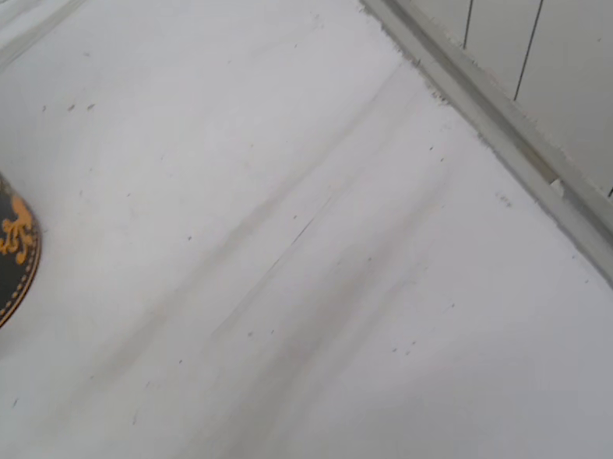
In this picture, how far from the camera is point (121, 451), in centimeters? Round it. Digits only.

20

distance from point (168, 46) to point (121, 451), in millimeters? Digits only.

236

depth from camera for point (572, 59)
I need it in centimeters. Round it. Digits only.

30

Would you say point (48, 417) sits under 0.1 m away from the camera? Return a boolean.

false

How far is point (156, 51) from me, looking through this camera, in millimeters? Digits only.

337

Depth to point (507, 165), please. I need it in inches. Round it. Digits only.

10

